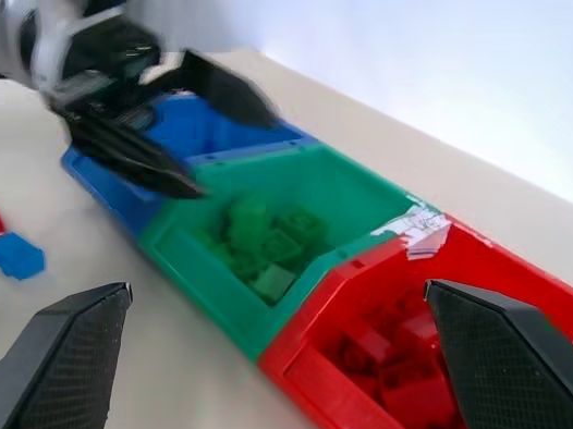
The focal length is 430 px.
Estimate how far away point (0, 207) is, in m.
0.333
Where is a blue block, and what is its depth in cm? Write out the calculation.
Position in the image: (20, 260)
Edges: (4, 274), (25, 239)
Apparent size = sqrt((25 - 4)**2 + (274 - 239)**2) = 41 px
Real size ~ 2.6 cm
Distance from the camera = focal length * real size / apparent size = 430 * 2.6 / 41 = 27.3 cm
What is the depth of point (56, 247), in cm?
30.9
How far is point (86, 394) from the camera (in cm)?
7.5
